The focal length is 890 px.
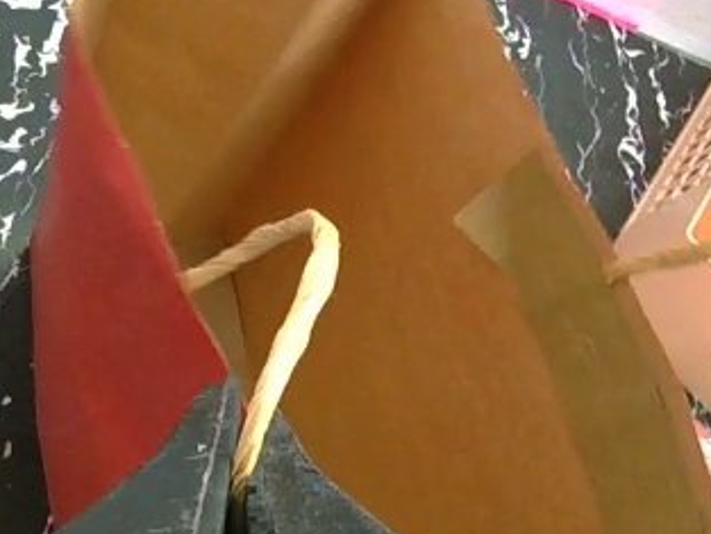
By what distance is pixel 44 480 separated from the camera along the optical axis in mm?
404

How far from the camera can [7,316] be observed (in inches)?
16.83

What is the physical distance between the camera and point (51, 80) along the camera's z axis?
0.494m

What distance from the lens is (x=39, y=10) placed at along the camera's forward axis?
1.668 feet

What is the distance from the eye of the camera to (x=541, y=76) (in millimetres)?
708

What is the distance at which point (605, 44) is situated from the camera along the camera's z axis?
2.508ft

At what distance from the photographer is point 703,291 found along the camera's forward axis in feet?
1.932

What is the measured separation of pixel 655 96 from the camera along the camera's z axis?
0.768 m

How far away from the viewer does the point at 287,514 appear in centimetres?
9.1
